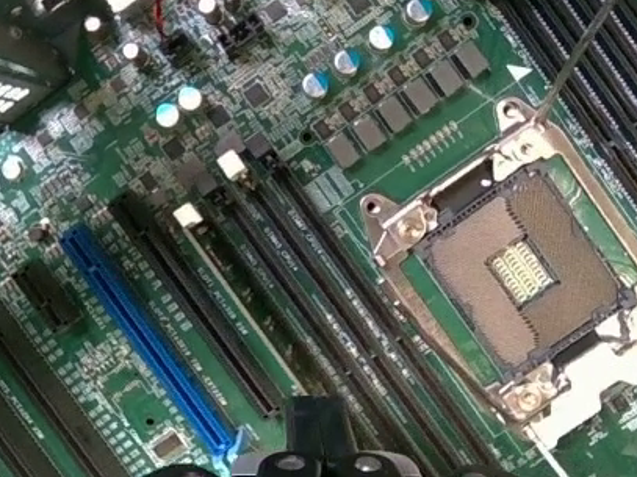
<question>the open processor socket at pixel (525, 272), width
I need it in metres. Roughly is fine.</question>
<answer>Probably around 0.08 m.</answer>
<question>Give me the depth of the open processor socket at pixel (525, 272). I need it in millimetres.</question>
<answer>The open processor socket at pixel (525, 272) sits about 209 mm away.</answer>
